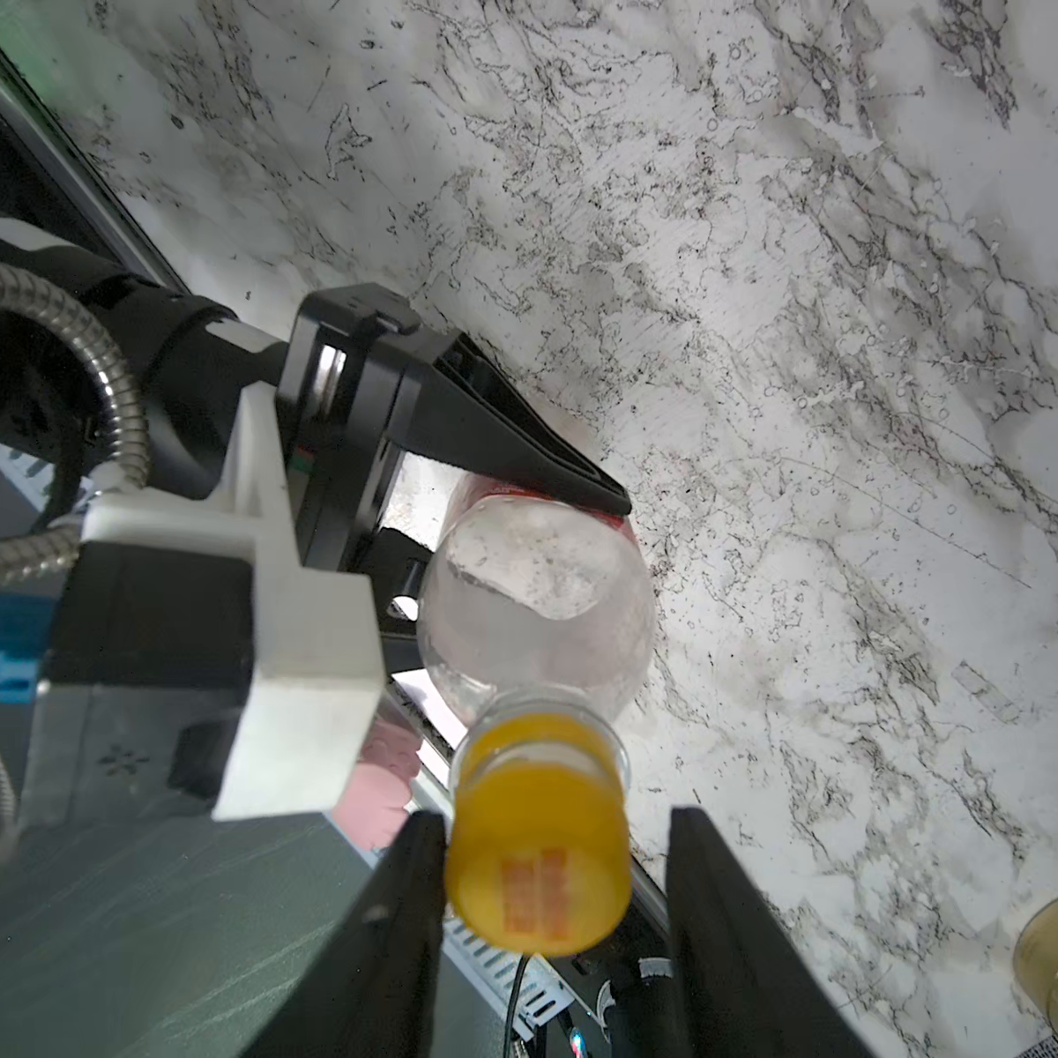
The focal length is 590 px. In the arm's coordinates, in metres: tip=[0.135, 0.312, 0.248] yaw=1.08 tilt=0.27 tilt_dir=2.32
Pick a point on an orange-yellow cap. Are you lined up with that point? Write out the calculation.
Orange-yellow cap: at (536, 857)
Spot straight below the gripper: (529, 519)
Gap right in the picture: about -0.006 m
Gap up in the picture: about 0.011 m, ignoring height (the point only appears below the landing spot because of the viewpoint)
Picture right, in the arm's axes = (cos(yaw), sin(yaw)) = (cos(1.08), sin(1.08)) = (0.471, 0.882)
Picture up, in the arm's axes = (-sin(yaw), cos(yaw)) = (-0.882, 0.471)
Move = gap right * picture right + gap up * picture up = -0.006 * (0.471, 0.882) + 0.011 * (-0.882, 0.471) = (-0.013, 0.000) m
Target = tip + move = (0.135, 0.312) + (-0.013, 0.000) = (0.122, 0.312) m
Distance to move = sqrt((-0.013)^2 + 0.000^2) = 0.013 m
Lined up (within 0.02 m)? 0.013 < 0.02, so yes
